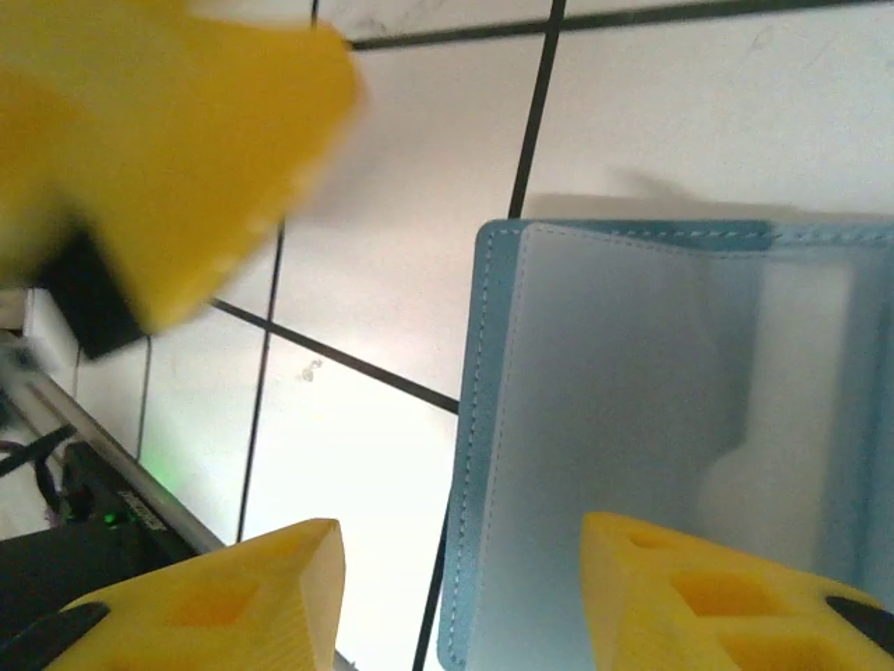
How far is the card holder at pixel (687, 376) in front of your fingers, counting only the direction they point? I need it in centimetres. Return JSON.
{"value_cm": 3.0}

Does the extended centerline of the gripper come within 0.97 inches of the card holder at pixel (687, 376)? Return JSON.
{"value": false}

